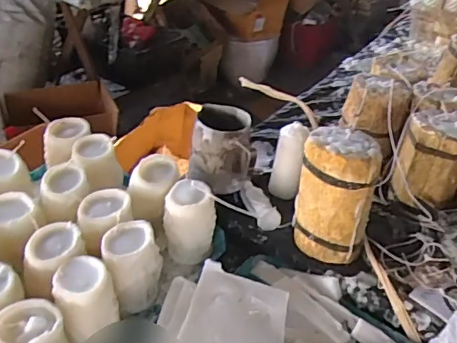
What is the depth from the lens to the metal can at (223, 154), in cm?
75.2
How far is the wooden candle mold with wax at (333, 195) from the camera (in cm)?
65.1
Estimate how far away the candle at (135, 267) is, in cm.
62.3
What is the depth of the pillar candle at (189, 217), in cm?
69.0
